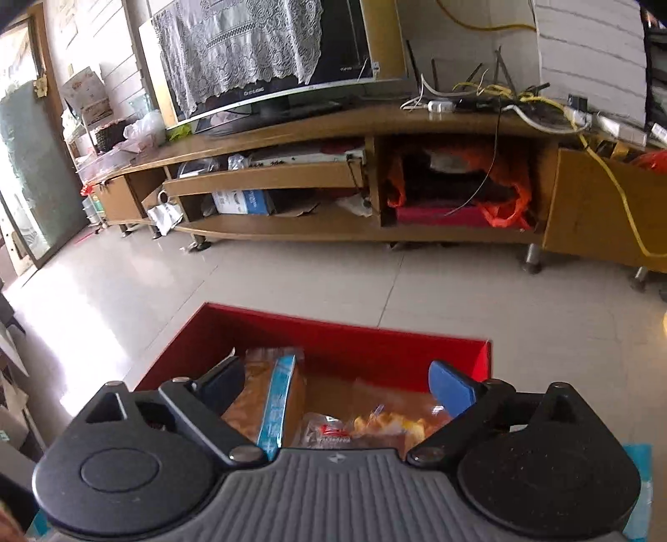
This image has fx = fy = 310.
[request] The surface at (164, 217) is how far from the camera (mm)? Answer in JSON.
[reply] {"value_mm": 1038}
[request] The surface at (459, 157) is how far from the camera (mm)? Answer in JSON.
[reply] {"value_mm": 619}
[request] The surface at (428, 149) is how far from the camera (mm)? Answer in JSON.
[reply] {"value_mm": 632}
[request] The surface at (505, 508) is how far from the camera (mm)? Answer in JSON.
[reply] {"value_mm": 36}
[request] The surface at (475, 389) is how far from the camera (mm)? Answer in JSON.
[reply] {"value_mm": 88}
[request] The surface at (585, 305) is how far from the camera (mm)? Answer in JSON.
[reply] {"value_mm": 589}
